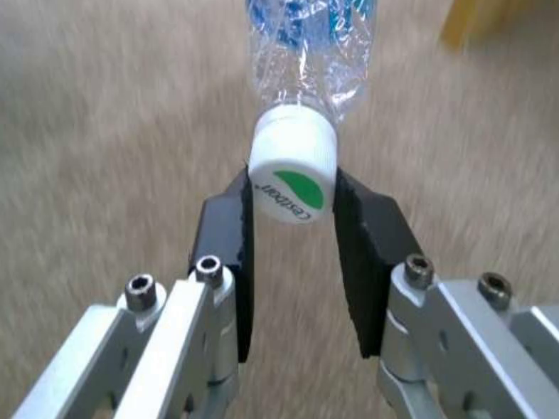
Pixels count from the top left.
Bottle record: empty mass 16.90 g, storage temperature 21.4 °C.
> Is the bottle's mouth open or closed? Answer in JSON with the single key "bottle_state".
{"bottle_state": "closed"}
> Could you estimate how far pixel (x=347, y=399) is from the camera? Answer in a sentence.
Along the camera's viewing axis, pixel (x=347, y=399) is 163 millimeters out.
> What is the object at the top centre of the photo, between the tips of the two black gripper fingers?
It is a clear plastic bottle with a screw-on top.
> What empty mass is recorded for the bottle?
16.90 g
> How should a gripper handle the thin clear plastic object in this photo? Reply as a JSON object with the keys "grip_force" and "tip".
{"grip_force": "gentle", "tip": "Hold it by its rigid end, because the thin clear walls can crumple if squeezed hard."}
> What's the camera depth reading for pixel (x=114, y=117)? Answer in a sentence.
Relative to the camera, pixel (x=114, y=117) sits at a depth of 243 millimeters.
> How far away does the cap near (x=291, y=168) sit from the point where this was shot? Answer in a sentence.
The distance from the camera to the cap near (x=291, y=168) comes out to 114 millimeters.
> What's the z-distance of pixel (x=2, y=325) from the camera? Answer in a sentence.
From where the picture was taken, pixel (x=2, y=325) is about 155 millimeters away.
